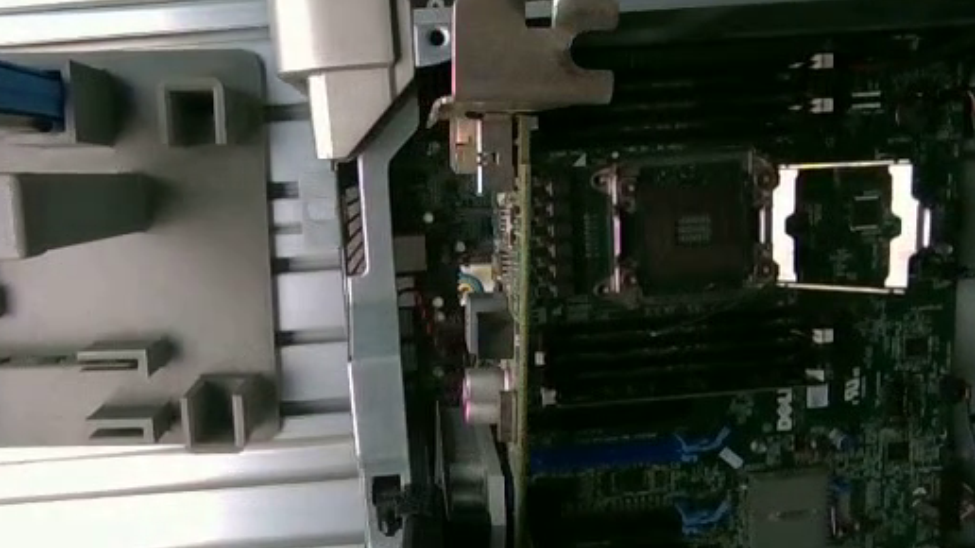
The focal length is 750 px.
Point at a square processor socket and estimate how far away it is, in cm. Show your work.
Position in the image: (690, 214)
Edges: (612, 228), (770, 221)
Apparent size = sqrt((770 - 612)^2 + (228 - 221)^2) = 158 px
Actual size: about 8.1 cm
Distance = focal length * actual size / apparent size = 750 * 8.1 / 158 = 38.4 cm
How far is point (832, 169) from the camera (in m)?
0.378
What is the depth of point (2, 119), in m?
0.306
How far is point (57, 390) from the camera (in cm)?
39.9
